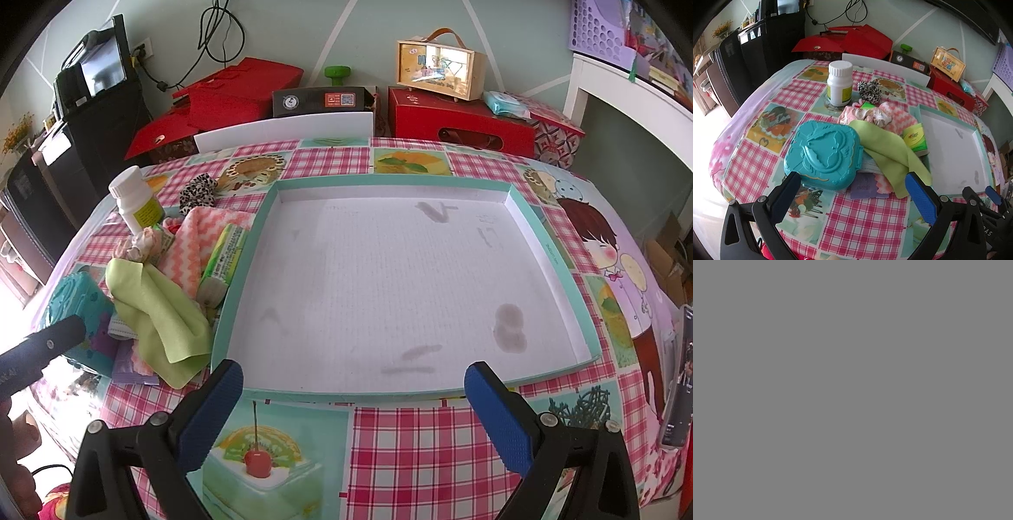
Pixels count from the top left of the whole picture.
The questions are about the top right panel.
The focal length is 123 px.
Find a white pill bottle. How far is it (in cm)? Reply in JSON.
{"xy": [840, 82], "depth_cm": 23.5}
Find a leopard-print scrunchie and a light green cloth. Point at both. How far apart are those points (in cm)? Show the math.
Leopard-print scrunchie: pixel (870, 92), depth ≈ 29.5 cm
Light green cloth: pixel (885, 148), depth ≈ 17.1 cm
Offset in the image plane ≈ 12.9 cm
Depth offset = 29.5 − 17.1 = 12.4 cm
Distance = √(offset in the image plane² + depth offset²) = √(12.9² + 12.4²) = 17.9 cm
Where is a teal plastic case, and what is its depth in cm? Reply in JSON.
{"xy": [823, 152], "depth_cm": 12.4}
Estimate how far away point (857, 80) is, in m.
0.366
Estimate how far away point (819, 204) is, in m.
0.166
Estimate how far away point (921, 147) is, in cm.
19.0
